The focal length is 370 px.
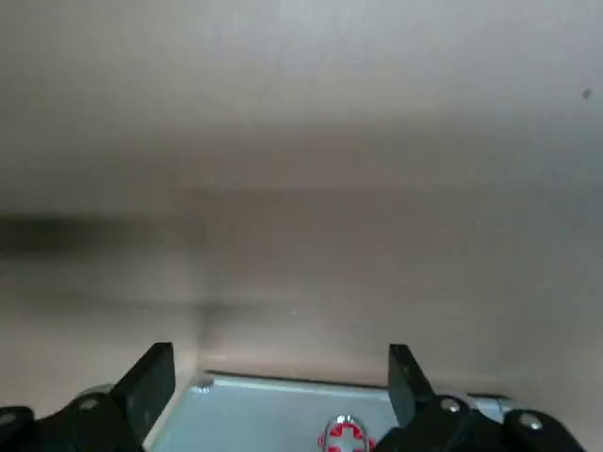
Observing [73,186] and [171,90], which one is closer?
[171,90]

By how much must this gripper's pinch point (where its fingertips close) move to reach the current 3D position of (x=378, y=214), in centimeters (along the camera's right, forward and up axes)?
(5.5, 7.3, 6.1)

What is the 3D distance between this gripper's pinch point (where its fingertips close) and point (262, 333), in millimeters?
123

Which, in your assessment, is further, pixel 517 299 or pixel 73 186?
pixel 73 186

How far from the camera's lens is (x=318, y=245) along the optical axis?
242mm

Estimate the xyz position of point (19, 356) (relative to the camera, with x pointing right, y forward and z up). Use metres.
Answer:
(-0.254, 0.325, -0.112)

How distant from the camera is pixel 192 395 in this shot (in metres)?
0.267

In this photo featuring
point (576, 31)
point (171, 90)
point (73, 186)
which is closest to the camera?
point (576, 31)

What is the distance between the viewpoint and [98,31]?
216 mm

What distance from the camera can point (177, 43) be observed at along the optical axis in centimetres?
21.1

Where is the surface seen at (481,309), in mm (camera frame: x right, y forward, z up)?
(118, 240, -52)

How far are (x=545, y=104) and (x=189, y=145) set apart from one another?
0.675ft

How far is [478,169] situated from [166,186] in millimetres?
196

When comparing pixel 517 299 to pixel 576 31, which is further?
pixel 517 299

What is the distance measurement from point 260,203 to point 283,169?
0.090 ft

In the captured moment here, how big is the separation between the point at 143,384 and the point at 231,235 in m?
0.143

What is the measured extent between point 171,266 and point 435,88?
20.9cm

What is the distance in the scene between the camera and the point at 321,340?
10.54 inches

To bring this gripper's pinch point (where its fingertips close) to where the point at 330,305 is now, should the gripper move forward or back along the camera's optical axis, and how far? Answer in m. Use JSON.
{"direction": "forward", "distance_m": 0.101}

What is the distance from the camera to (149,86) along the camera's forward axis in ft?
0.730

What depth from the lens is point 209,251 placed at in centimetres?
25.6

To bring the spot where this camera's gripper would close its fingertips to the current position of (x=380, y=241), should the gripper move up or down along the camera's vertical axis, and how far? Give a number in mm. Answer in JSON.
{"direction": "up", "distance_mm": 44}

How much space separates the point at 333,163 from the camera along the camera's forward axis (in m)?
0.222

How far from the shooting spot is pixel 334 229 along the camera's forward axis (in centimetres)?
23.7

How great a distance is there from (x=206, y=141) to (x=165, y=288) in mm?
117

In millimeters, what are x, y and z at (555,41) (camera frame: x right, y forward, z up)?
(127, 183, 96)

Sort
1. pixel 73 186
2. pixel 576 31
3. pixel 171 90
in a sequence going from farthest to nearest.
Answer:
pixel 73 186 > pixel 171 90 > pixel 576 31
